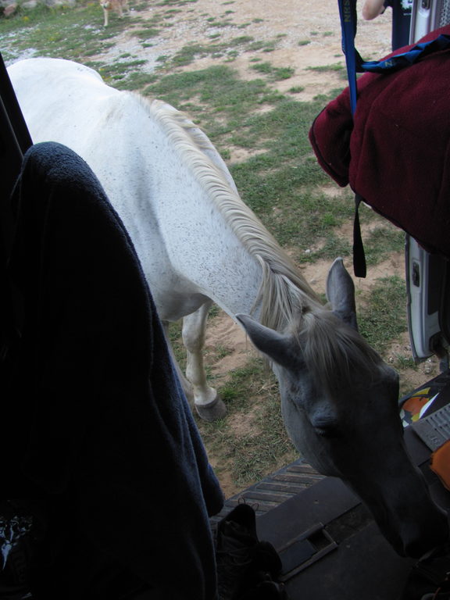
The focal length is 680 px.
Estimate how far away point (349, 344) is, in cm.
141.9
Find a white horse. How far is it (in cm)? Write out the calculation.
Pixel: (243, 285)
Edge pixels: (48, 58), (446, 535)
Apparent size = √((446 − 48)² + (535 − 58)²) = 621 px
Real size ≈ 150.0 cm
Distance = focal length × real size / apparent size = 680 × 150.0 / 621 = 164.3 cm
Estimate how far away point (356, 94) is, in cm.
161.9
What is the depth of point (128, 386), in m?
1.160
